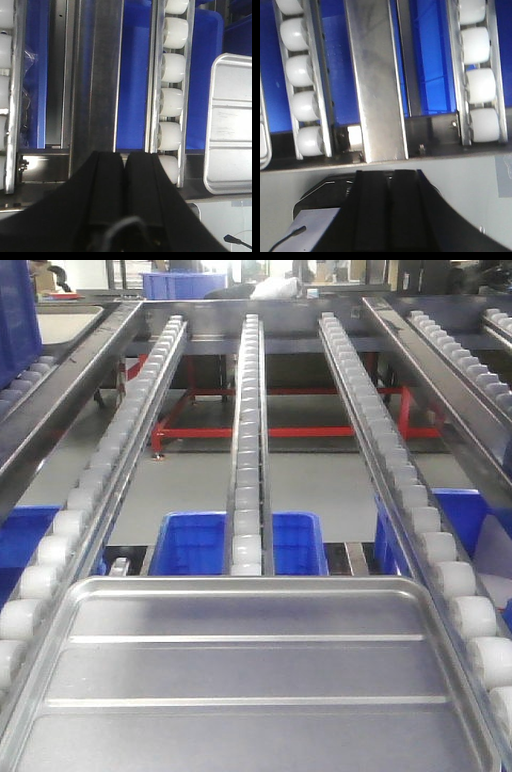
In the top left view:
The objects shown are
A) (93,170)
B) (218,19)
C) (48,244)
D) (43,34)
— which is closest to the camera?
(48,244)

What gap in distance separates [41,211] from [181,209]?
39mm

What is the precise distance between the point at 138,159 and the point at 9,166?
0.172 m

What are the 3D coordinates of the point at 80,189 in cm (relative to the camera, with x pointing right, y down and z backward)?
(-1.5, 2.0, -8.3)

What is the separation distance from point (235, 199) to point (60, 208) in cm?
27.1

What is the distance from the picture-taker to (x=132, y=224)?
72 mm

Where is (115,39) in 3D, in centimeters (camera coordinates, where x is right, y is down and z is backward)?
(-1.0, -8.4, -24.5)

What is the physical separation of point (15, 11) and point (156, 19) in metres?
0.129

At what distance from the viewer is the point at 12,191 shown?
0.783 ft

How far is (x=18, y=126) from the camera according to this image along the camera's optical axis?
234mm

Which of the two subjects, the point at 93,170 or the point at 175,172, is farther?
the point at 175,172

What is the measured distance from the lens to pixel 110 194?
84 mm

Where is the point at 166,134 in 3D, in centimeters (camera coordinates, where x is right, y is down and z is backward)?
(4.1, 0.8, -26.2)

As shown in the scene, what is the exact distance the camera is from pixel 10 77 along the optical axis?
225 mm

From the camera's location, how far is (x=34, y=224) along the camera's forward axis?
0.062m

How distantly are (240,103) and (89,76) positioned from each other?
158 mm

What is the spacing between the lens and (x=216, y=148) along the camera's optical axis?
280 millimetres

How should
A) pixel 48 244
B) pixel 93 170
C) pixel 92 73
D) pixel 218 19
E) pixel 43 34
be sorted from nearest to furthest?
pixel 48 244 < pixel 93 170 < pixel 92 73 < pixel 43 34 < pixel 218 19

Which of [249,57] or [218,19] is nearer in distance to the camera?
[249,57]

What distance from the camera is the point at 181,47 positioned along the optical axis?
0.260 meters

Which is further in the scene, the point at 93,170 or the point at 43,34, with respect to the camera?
the point at 43,34

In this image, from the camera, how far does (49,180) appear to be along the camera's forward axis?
261 mm

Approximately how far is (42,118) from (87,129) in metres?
0.236
